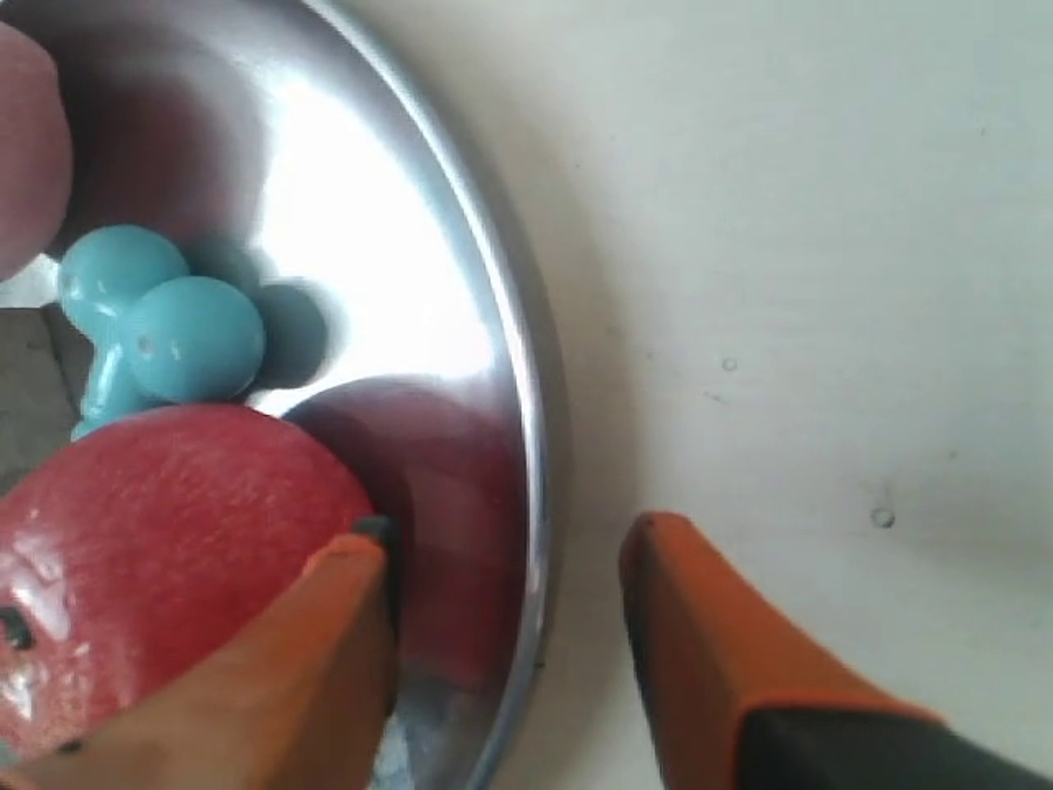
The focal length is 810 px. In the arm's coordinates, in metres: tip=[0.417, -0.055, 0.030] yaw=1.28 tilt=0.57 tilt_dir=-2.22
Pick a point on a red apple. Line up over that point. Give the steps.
Red apple: pixel (158, 534)
Spot straight below the gripper: (650, 483)
Error right in the image ≈ -0.068 m
Error up in the image ≈ -0.005 m
Image right, in the arm's axes = (cos(yaw), sin(yaw)) = (cos(1.28), sin(1.28)) = (0.287, 0.958)
Image up, in the arm's axes = (-sin(yaw), cos(yaw)) = (-0.958, 0.287)
Move = error right × image right + error up × image up = -0.068 × (0.287, 0.958) + (-0.005) × (-0.958, 0.287) = (-0.015, -0.067) m
Target = tip + move = (0.417, -0.055) + (-0.015, -0.067) = (0.402, -0.122) m
Length of the move = √((-0.015)² + (-0.067)²) = 0.069 m
Lined up before moving (within 0.02 m)? 0.069 ≥ 0.02, so no
